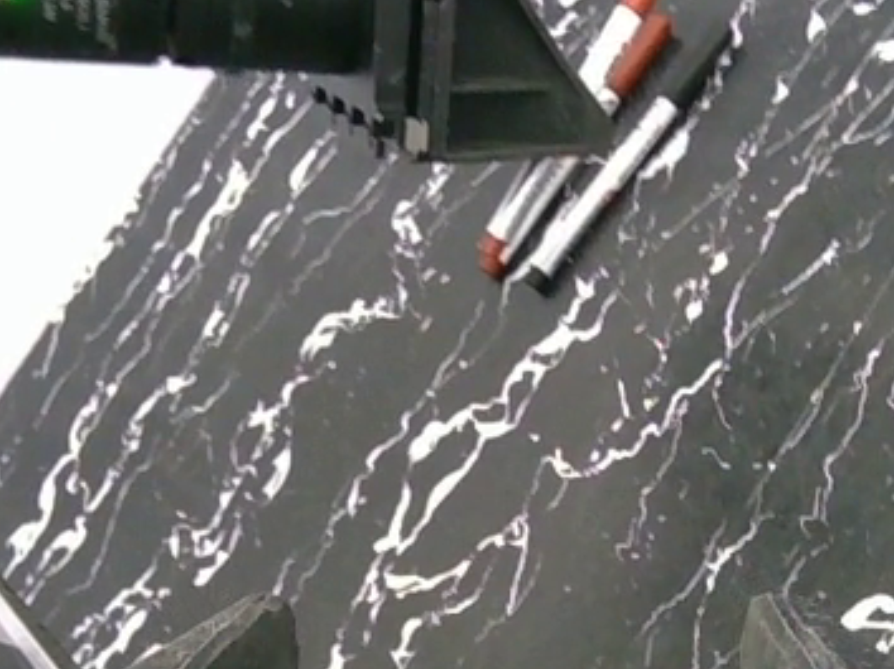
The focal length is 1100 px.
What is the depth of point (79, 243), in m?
0.711
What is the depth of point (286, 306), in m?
0.572
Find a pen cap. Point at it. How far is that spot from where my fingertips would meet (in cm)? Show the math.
Where the fingertips would meet: at (516, 617), depth: about 14.9 cm
Pen cap: at (698, 61), depth: about 48.1 cm
Ahead = object depth - fingertip depth = 48.1 - 14.9 = 33.2 cm
Right of the fingertips: about 6.2 cm
Down from the fingertips: about -20.6 cm
Distance = sqrt(ahead^2 + right^2 + down^2) = sqrt(33.2^2 + 6.2^2 + (-20.6)^2) = 39.6 cm
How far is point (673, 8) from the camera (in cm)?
51.1
